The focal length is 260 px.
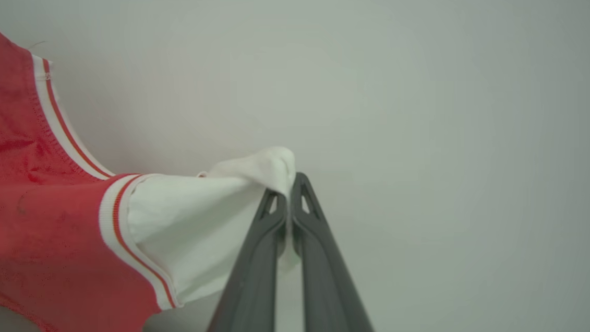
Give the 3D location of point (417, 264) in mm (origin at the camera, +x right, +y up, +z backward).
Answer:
(140, -113, -292)

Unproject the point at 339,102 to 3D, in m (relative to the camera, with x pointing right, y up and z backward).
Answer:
(0.043, 0.061, -0.246)

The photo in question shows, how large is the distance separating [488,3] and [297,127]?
0.19 metres

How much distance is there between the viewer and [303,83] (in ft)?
0.80

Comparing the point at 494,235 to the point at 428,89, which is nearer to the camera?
the point at 428,89

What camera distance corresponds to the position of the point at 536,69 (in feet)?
0.69

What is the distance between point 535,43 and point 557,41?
0.02m

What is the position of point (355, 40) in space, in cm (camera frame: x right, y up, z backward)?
(5.4, 11.2, -22.7)

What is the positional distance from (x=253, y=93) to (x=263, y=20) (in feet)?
0.22

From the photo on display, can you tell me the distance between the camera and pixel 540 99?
0.21 meters

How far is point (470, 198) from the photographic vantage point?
0.26 m

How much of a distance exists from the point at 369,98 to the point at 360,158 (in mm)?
60

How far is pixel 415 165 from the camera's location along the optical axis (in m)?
0.26

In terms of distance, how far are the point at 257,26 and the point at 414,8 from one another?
0.14 meters

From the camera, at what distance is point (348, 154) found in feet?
0.86

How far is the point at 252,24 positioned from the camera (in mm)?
234

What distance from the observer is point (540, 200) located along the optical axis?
24.4 cm

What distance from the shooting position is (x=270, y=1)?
227mm

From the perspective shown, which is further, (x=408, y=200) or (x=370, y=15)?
(x=408, y=200)

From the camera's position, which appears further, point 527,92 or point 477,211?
point 477,211

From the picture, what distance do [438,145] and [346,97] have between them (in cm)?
10.0
